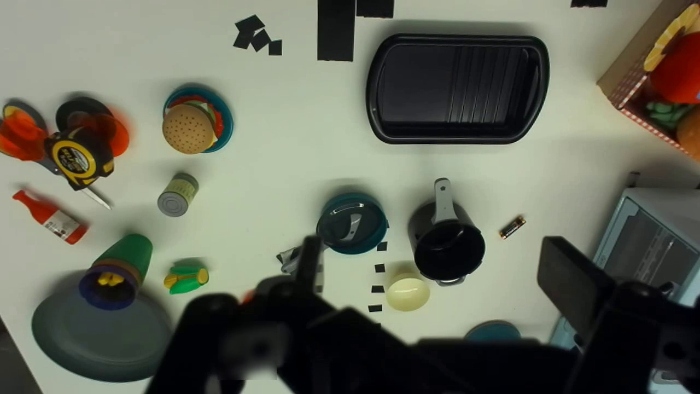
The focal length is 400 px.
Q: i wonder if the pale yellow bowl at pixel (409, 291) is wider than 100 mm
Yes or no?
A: no
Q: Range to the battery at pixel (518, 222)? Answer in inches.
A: Its depth is about 27.7 in.
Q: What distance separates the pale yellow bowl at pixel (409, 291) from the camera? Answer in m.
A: Close to 0.757 m.
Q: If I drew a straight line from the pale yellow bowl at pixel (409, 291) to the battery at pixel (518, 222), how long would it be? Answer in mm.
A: I'd say 234 mm.
